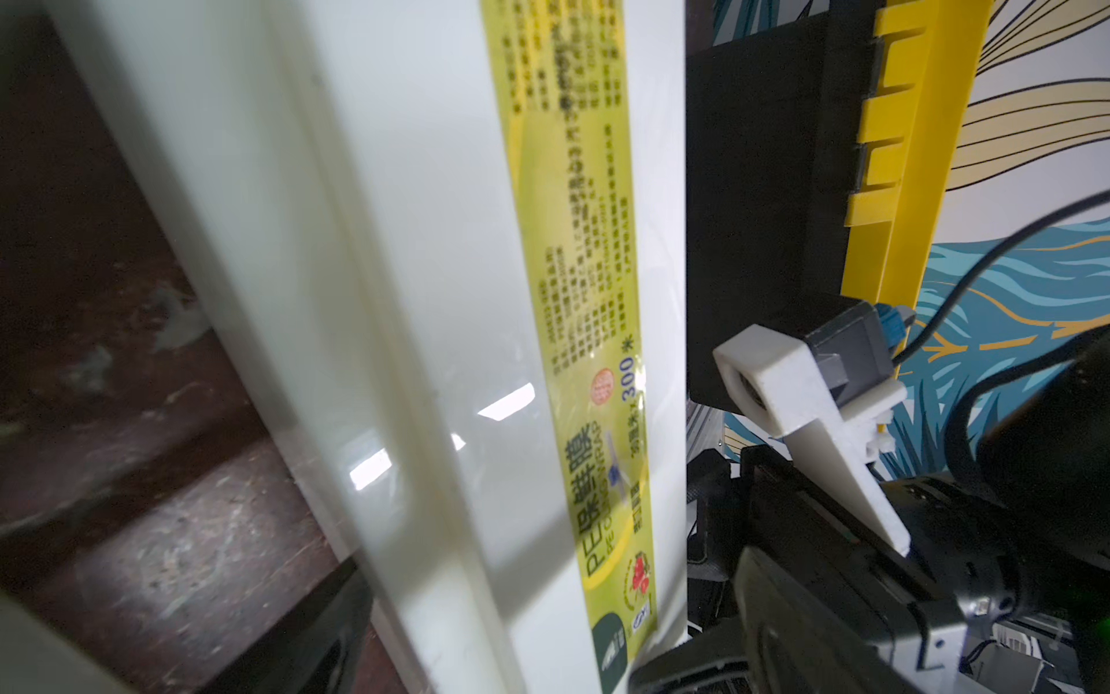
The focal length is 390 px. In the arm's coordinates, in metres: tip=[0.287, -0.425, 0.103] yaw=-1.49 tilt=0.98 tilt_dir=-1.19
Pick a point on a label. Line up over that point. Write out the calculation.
Label: at (557, 44)
Spot straight below the gripper: (553, 565)
Gap right in the image ≈ -0.011 m
Gap up in the image ≈ 0.100 m
Image right, in the arm's axes = (cos(yaw), sin(yaw)) = (cos(-1.49), sin(-1.49)) = (0.081, -0.997)
Image up, in the arm's axes = (-sin(yaw), cos(yaw)) = (0.997, 0.081)
Move = gap right × image right + gap up × image up = -0.011 × (0.081, -0.997) + 0.100 × (0.997, 0.081) = (0.099, 0.019) m
Target = tip + move = (0.287, -0.425) + (0.099, 0.019) = (0.386, -0.406) m
Distance to move = √(0.099² + 0.019²) = 0.101 m
Lined up to begin with (within 0.02 m)? 0.101 ≥ 0.02, so no
